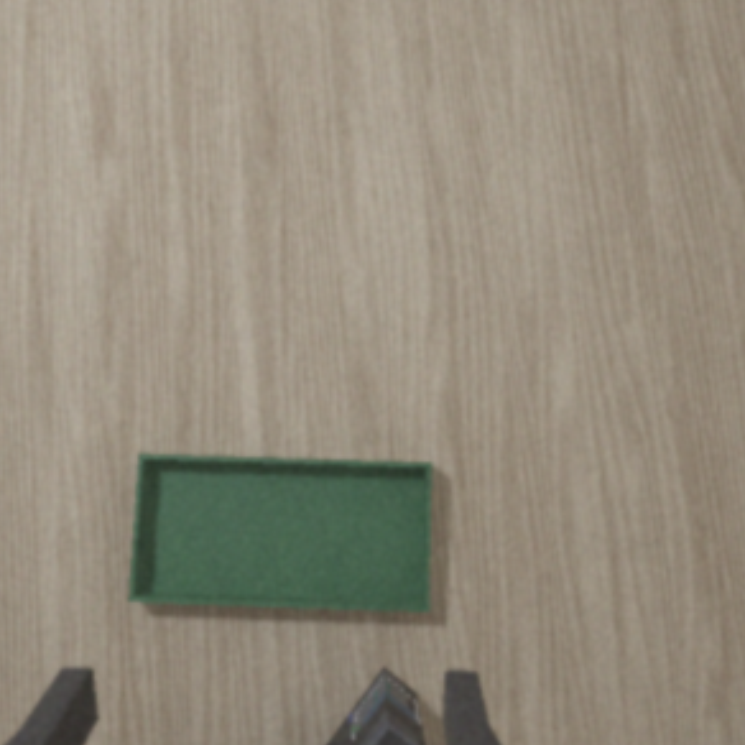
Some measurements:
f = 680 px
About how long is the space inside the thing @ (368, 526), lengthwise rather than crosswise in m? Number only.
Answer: 0.097
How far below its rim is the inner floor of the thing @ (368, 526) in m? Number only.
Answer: 0.008
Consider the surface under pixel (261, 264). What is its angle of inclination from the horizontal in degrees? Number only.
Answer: 0
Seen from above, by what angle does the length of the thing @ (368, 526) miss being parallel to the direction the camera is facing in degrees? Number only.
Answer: 87
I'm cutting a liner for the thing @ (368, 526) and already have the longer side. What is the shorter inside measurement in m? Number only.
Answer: 0.046
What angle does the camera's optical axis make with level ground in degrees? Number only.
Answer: 83
